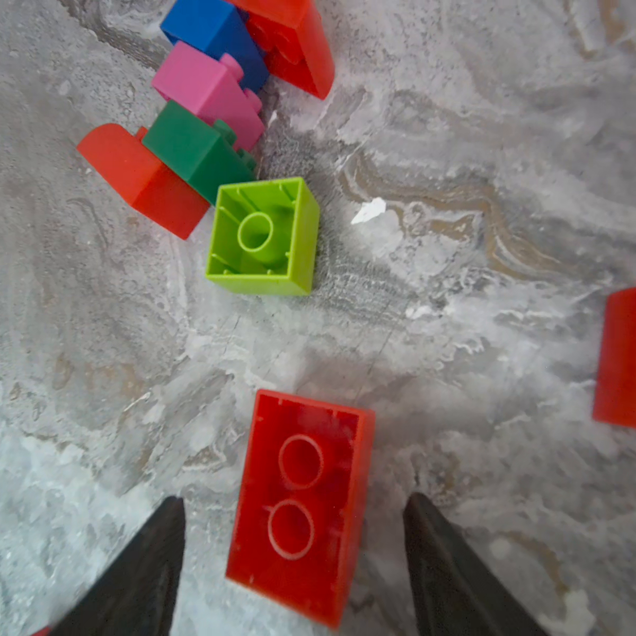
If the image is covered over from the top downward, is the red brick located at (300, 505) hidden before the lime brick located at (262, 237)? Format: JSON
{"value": "no"}
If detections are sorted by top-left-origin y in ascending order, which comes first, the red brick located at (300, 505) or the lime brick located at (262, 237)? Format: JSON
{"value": "the lime brick"}
